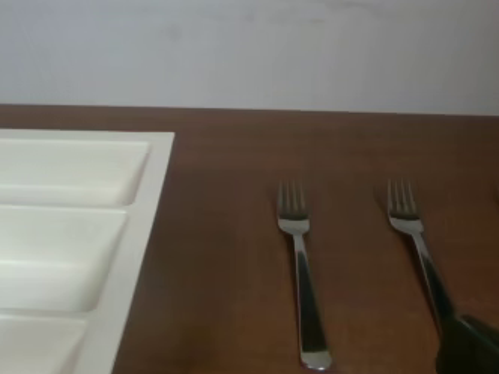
Query: the move, not forward, that aims the claw at the shiny fork handle at (316, 356)? Answer in a sentence.
Result: Move the gripper 2.7 inches right and 6.3 inches down.
Query: Is the glossy slim-handled fork at (403, 209) to the gripper's left or to its right? Tell me briefly.
Result: From what I can see, right.
Query: Approach-axis distance from fingertips to the shiny fork handle at (316, 356), please. Tell me briefly.
Result: Approximately 5.7 inches.
Query: Would moving the gripper 6.2 inches in its pointing direction leave it still before the glossy slim-handled fork at (403, 209)?
Result: Yes
